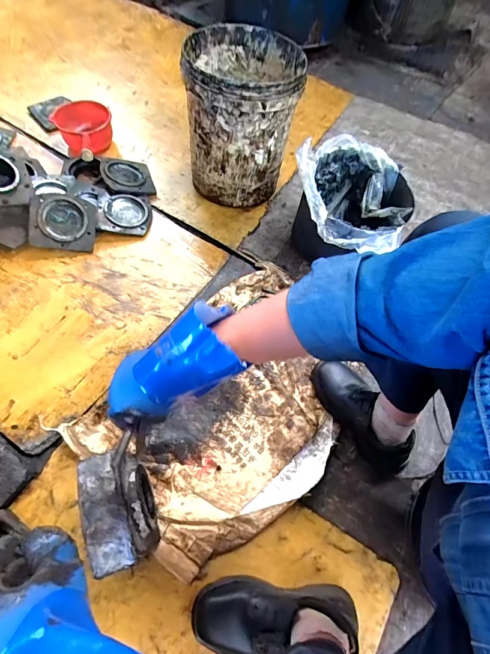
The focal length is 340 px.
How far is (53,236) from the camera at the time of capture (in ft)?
2.959

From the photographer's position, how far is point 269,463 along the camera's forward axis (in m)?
0.687

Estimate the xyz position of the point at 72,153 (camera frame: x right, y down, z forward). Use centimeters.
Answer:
(-56.1, -56.5, 111.6)

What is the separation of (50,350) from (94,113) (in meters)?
0.804

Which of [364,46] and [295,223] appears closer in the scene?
[295,223]

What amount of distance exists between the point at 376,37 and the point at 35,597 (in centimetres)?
184.6

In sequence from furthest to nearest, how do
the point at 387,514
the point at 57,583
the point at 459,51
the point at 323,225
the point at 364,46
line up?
the point at 459,51
the point at 364,46
the point at 323,225
the point at 387,514
the point at 57,583

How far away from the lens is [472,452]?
0.780ft

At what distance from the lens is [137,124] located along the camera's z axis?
3.915 ft

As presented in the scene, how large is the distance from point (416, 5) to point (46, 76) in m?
1.515

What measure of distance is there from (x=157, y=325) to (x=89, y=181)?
55.9 centimetres

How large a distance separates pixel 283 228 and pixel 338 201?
0.171 metres

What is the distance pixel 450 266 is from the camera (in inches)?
10.53

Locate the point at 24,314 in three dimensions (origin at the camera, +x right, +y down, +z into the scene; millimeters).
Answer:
(-537, -30, 833)

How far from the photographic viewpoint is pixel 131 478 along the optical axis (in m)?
0.531

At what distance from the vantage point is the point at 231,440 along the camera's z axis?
0.696m

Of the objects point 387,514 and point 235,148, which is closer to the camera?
point 387,514

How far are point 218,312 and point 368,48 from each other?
155.2 cm

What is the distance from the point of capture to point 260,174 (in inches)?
36.96

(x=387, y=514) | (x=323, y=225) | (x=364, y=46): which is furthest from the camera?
(x=364, y=46)

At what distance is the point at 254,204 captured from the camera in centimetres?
101.2

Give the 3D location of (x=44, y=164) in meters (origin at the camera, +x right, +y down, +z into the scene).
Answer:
(-0.651, -0.528, 1.112)

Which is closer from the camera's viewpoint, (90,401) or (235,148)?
(90,401)
